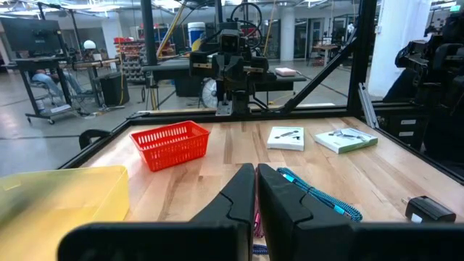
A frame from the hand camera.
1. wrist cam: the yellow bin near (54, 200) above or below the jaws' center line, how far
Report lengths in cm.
Offset is 18.6 centimeters down.
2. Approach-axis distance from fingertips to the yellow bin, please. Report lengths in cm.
The yellow bin: 22.2 centimeters.
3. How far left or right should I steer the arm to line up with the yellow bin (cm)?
Should be 30.8 centimeters to the left.
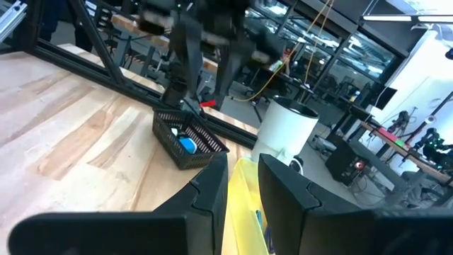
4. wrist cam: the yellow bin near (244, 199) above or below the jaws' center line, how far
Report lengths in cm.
Offset is 18.2 centimeters down.
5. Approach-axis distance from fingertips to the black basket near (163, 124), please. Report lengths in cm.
The black basket: 33.8 centimeters.
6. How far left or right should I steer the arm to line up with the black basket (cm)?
Should be 13.6 centimeters to the left.
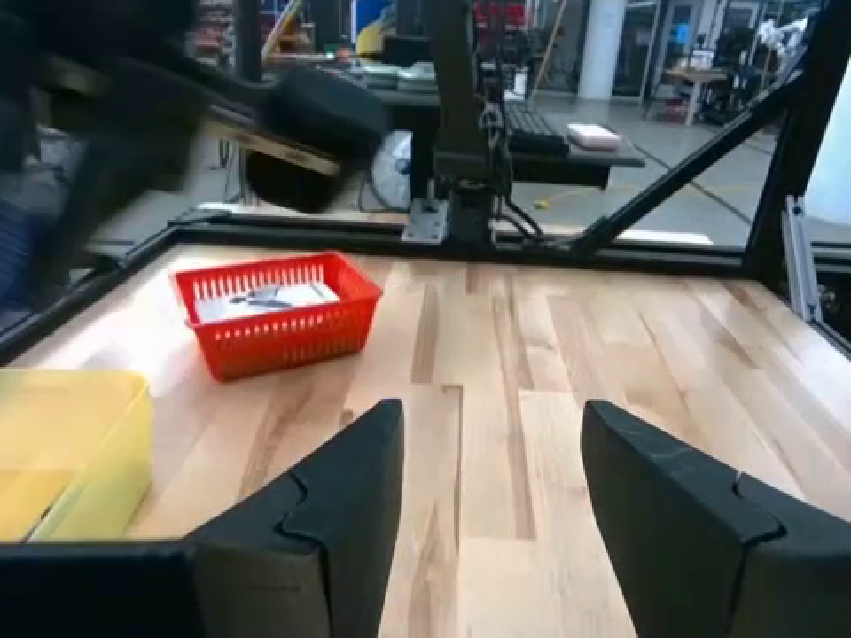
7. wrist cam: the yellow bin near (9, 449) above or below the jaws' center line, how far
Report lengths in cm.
Offset is 14.0 centimeters down.
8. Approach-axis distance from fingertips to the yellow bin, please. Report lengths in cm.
The yellow bin: 20.0 centimeters.
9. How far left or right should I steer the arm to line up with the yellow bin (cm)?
Should be 27.5 centimeters to the left.
